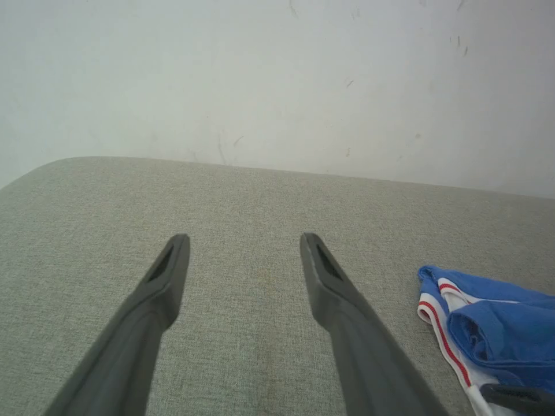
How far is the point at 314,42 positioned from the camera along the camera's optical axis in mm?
488

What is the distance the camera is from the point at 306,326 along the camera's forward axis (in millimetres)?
219

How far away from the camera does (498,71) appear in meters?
0.51

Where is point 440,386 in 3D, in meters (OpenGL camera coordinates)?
(0.108, -0.119, -0.197)

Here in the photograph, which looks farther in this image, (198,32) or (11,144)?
(11,144)

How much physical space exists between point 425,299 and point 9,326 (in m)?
0.32

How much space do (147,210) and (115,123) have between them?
0.37m

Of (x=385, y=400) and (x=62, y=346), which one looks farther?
(x=62, y=346)

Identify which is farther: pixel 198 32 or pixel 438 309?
pixel 198 32

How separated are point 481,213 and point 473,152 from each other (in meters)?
0.26

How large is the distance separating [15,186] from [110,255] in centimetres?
26.2

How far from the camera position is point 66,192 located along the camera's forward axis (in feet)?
1.17

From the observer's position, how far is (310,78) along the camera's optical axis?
0.52 m

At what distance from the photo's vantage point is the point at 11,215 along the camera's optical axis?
1.018 feet

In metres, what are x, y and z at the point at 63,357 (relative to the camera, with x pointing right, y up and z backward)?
(-0.147, -0.103, -0.185)

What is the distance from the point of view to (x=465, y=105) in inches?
21.42

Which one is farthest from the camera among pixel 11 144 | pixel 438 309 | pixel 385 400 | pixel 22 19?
pixel 11 144

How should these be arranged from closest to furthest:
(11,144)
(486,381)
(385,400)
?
1. (385,400)
2. (486,381)
3. (11,144)

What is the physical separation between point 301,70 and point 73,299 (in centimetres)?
48.4

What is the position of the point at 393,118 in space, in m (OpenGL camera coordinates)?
(0.221, 0.172, -0.561)

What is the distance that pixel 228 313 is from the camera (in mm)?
221

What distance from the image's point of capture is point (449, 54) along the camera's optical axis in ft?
1.63

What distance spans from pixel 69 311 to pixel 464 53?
0.66 metres
